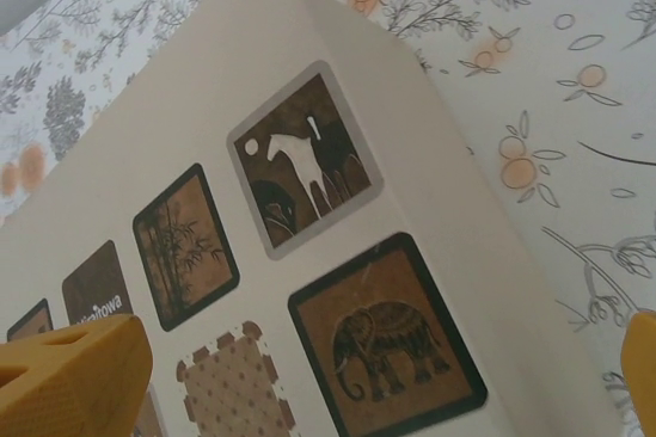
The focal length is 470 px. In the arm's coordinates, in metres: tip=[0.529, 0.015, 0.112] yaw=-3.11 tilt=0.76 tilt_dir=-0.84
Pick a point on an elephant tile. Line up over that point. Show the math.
Elephant tile: at (388, 340)
Spot straight below the gripper: (409, 327)
Offset right in the picture ≈ -0.005 m
Offset up in the picture ≈ -0.003 m
Picture right, in the arm's axes = (cos(yaw), sin(yaw)) = (cos(-3.11), sin(-3.11)) = (-1.000, -0.032)
Picture up, in the arm's axes = (-sin(yaw), cos(yaw)) = (0.032, -1.000)
Move = offset right × picture right + offset up × picture up = -0.005 × (-1.000, -0.032) + (-0.003) × (0.032, -1.000) = (0.005, 0.003) m
Goal = tip + move = (0.529, 0.015) + (0.005, 0.003) = (0.534, 0.018) m
Distance to move = √(0.005² + 0.003²) = 0.006 m
Lined up to begin with (within 0.02 m)? 0.006 < 0.02, so yes
